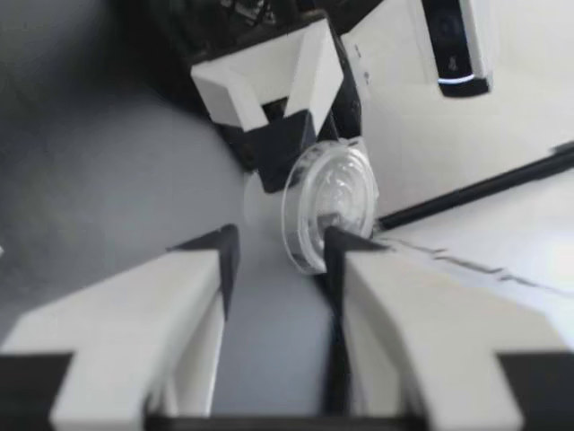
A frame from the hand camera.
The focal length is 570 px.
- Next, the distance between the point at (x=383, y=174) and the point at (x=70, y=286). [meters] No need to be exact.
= 0.56
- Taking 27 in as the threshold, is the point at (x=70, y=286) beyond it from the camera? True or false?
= False.
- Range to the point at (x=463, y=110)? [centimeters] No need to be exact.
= 76
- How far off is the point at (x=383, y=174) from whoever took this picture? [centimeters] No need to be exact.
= 82
